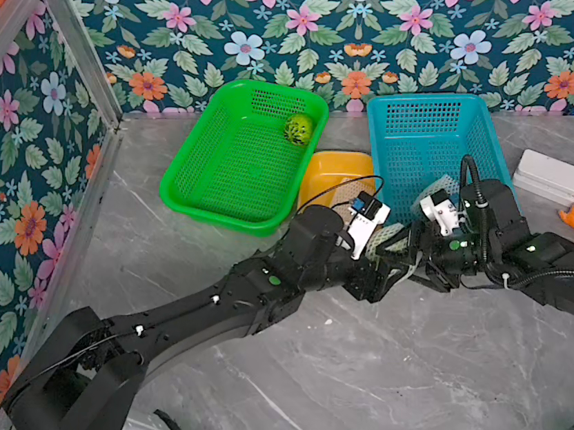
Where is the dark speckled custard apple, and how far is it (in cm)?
(297, 130), 111.1 cm
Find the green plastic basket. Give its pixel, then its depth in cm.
(239, 169), 111.7 cm
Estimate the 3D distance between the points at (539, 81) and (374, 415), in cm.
82.4
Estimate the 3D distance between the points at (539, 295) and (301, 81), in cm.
75.2
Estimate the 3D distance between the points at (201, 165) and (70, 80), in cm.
33.8
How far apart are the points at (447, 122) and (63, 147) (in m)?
0.838
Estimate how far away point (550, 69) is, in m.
1.168
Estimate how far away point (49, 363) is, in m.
0.451
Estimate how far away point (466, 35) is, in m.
1.099
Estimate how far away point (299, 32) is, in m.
1.091
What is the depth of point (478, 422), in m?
0.806
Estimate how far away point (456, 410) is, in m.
0.816
